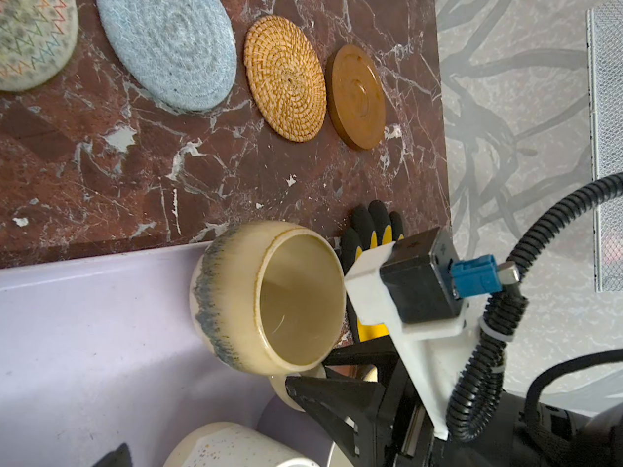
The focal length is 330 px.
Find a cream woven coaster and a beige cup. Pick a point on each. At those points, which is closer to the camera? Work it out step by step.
Cream woven coaster: at (283, 67), depth ~ 31.8 cm
Beige cup: at (263, 257), depth ~ 18.8 cm
Compare the depths: 18.8 < 31.8
Answer: beige cup
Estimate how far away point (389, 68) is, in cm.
46.5
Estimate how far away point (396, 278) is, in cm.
13.9
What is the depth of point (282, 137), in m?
0.324
